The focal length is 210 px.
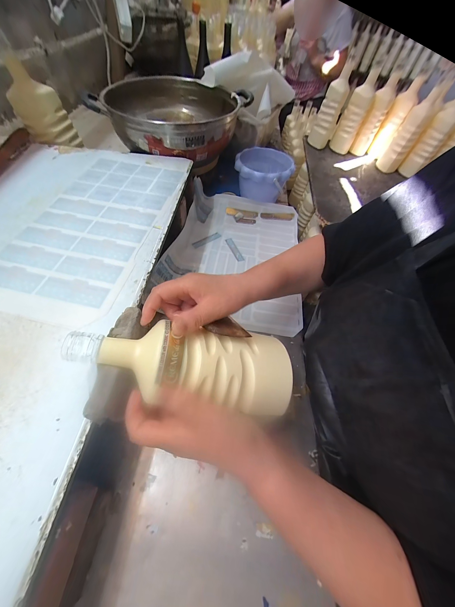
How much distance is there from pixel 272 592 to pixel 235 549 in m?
0.06

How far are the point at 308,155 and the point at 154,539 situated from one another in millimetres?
1112

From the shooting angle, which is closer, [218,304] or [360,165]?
[218,304]

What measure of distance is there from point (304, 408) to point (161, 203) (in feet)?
1.47

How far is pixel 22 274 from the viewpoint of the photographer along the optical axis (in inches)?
12.21

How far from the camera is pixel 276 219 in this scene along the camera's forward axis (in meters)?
0.62

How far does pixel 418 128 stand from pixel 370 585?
3.561 ft

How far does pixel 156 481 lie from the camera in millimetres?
292

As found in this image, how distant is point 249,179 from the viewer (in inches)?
21.66

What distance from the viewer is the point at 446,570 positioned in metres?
0.17

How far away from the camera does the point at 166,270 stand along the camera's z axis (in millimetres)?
458

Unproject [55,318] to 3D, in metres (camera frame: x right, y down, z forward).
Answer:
(-0.224, 0.019, 0.277)

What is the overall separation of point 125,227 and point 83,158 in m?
0.27

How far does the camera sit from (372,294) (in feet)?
0.76

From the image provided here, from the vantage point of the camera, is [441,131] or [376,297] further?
[441,131]

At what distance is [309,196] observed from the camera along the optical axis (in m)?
0.85

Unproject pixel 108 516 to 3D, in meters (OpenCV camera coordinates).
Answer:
(-0.154, 0.275, 0.274)

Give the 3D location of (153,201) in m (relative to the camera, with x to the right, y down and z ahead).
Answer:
(-0.141, -0.194, 0.405)

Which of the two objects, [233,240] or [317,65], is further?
[317,65]

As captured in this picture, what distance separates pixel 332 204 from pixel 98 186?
0.63 m

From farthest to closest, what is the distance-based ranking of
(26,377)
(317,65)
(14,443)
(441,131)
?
1. (317,65)
2. (441,131)
3. (26,377)
4. (14,443)

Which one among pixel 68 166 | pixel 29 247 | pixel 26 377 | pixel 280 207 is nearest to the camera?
pixel 26 377

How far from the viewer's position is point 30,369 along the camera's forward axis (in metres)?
0.25
